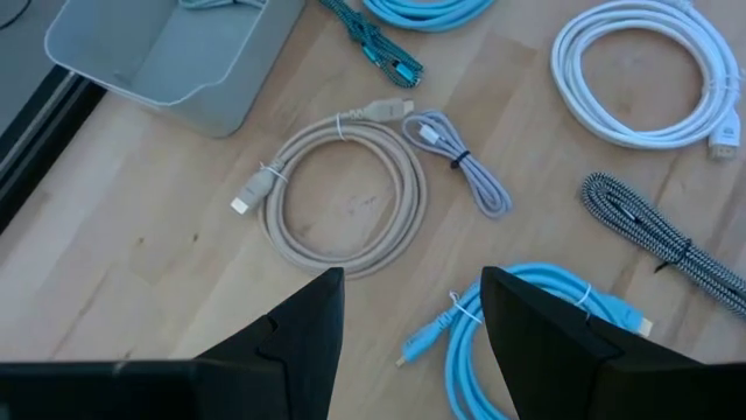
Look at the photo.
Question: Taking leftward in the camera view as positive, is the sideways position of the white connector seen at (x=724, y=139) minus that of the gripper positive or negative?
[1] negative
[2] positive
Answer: [1]

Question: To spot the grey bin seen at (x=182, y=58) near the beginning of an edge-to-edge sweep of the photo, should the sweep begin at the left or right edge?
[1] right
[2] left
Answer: [2]

